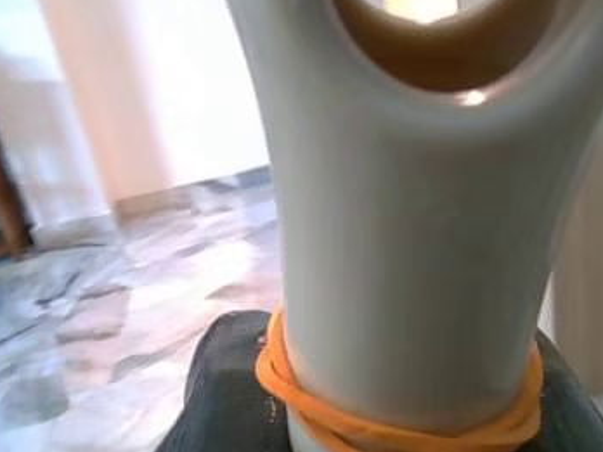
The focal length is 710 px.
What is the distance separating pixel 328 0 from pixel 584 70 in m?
0.026

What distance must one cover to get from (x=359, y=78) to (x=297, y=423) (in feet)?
0.107

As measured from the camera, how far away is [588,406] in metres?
0.082

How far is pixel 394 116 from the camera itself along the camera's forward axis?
0.068 meters

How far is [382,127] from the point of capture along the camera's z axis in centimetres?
6.9

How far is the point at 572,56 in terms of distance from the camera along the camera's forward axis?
6.9cm

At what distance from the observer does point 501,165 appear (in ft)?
0.226

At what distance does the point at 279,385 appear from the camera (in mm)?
60

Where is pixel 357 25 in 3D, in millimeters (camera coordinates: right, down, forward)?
(6, -20, 74)

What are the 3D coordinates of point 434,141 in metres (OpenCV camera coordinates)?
(0.013, -0.008, 0.068)

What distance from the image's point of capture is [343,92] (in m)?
0.069

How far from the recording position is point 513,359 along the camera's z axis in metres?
0.059

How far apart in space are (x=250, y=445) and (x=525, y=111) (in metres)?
0.040

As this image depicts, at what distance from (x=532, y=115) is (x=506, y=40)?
1.0cm

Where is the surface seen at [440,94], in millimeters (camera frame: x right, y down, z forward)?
(14, -13, 70)

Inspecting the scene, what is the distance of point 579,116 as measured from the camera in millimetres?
71
